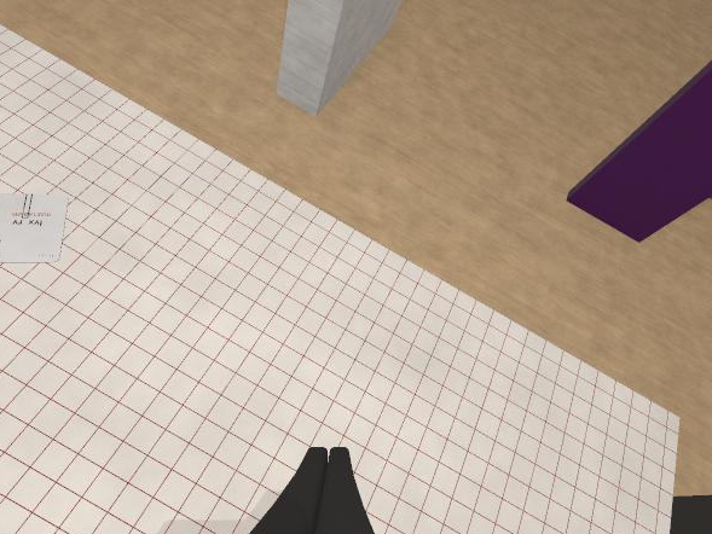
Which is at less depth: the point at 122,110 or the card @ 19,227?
the card @ 19,227
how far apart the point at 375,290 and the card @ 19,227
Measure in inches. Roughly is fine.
10in
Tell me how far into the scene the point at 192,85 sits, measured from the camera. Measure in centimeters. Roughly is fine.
128cm
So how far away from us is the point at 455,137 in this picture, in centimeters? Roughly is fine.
144cm
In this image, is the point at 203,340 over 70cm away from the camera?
no
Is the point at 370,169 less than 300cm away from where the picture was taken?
yes
